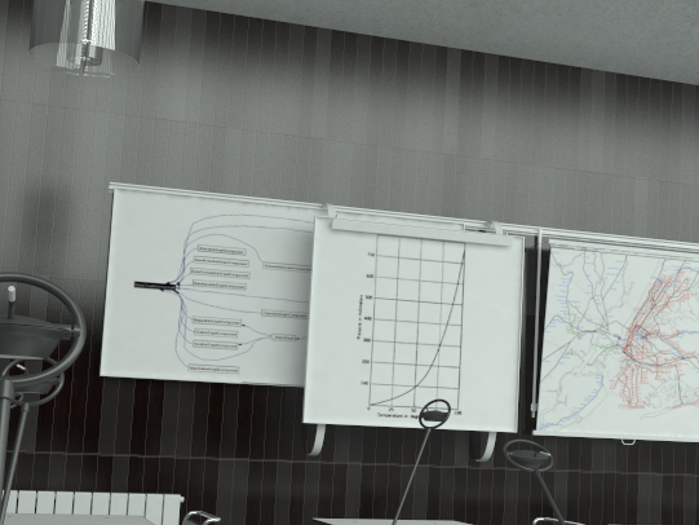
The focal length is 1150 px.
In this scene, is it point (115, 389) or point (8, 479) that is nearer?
point (8, 479)

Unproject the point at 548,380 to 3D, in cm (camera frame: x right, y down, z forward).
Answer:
(112, 66, 638)

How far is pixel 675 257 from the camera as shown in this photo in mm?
6641

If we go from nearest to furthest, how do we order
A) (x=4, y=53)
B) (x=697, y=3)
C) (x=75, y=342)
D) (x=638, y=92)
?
(x=75, y=342) → (x=4, y=53) → (x=697, y=3) → (x=638, y=92)

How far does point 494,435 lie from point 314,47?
2.34 m

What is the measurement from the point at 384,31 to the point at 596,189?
1542 millimetres

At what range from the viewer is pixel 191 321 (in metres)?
5.91

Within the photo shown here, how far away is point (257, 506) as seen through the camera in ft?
19.4

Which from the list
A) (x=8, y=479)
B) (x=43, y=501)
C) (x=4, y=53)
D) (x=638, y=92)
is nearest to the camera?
(x=8, y=479)

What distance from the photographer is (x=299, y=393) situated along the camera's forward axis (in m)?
6.06

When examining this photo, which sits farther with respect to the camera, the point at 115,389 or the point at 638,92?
the point at 638,92

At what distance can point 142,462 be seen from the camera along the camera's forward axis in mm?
5780

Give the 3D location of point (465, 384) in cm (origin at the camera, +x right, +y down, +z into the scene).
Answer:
(62, 65, 609)

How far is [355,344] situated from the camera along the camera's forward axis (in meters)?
5.95

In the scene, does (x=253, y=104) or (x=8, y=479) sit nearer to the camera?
(x=8, y=479)

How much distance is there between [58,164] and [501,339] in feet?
8.17

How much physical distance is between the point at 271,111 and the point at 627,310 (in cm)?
230

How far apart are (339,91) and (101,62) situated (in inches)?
102

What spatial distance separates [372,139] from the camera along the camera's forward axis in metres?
6.40

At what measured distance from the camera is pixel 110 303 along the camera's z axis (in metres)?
5.81

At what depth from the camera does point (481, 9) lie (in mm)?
6348

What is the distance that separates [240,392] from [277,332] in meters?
0.36

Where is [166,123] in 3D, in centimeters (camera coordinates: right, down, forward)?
(-96, -72, 609)
